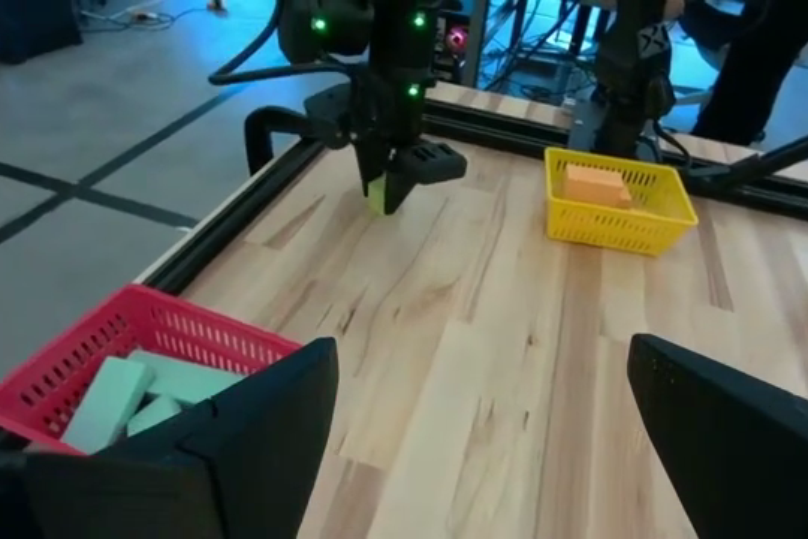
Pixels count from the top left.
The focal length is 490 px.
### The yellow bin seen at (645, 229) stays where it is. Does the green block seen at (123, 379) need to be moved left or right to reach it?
right

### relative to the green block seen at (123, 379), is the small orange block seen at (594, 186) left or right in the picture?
right

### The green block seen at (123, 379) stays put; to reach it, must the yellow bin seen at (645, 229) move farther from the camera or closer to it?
closer

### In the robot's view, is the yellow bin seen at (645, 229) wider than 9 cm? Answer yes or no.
yes

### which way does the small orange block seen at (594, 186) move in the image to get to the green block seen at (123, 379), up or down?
down

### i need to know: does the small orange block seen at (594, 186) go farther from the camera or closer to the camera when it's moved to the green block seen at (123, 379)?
closer

